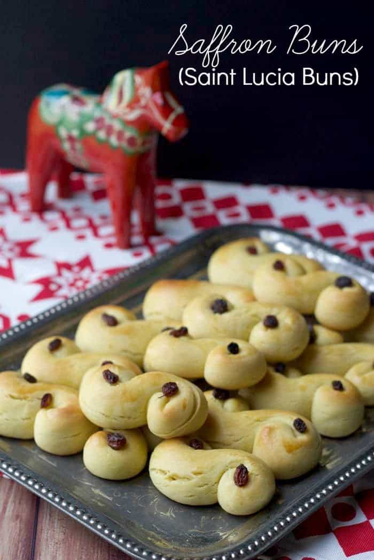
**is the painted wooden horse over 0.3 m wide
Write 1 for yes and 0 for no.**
0

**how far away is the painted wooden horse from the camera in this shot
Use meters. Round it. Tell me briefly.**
Estimated at 1.2 m.

